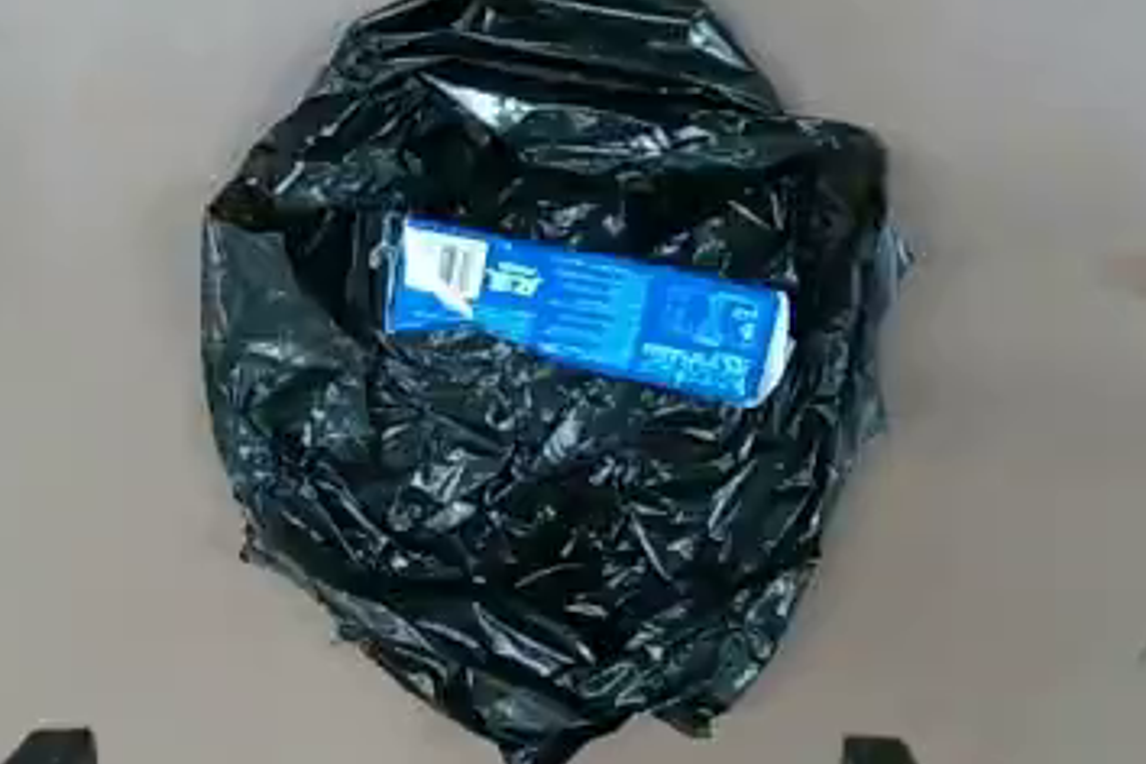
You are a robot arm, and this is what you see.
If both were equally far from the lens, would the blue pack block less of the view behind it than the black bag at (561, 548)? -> yes
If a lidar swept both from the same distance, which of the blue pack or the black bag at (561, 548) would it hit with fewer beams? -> the blue pack
